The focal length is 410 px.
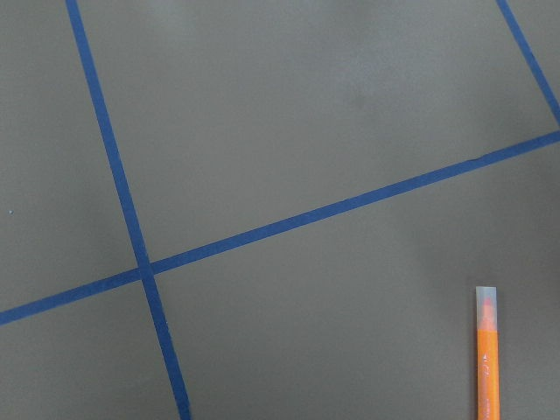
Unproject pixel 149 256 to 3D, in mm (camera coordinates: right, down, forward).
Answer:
(-110, 38, 341)

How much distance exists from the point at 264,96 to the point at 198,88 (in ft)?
0.200

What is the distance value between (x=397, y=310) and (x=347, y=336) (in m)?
0.048

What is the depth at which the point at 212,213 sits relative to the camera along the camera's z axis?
350 millimetres

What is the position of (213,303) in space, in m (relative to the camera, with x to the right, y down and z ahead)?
(-0.055, 0.076, 0.337)

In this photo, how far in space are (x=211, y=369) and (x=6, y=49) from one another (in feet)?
1.113

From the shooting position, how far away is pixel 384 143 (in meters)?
0.370

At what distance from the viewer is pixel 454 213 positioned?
1.185 ft

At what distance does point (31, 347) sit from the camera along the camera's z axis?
32.3 centimetres

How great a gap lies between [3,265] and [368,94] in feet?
1.144

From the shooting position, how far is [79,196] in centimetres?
34.7

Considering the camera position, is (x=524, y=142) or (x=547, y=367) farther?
(x=524, y=142)

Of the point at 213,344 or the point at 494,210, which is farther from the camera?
the point at 494,210

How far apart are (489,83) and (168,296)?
1.156ft

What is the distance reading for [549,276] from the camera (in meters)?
0.355

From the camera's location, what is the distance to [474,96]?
38.2 centimetres

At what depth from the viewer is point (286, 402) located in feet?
1.069

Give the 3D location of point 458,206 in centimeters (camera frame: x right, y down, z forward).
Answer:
(15.9, -0.5, 36.2)

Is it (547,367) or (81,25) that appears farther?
(81,25)

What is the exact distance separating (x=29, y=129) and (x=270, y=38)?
0.760 feet

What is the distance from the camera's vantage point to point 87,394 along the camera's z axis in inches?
12.57
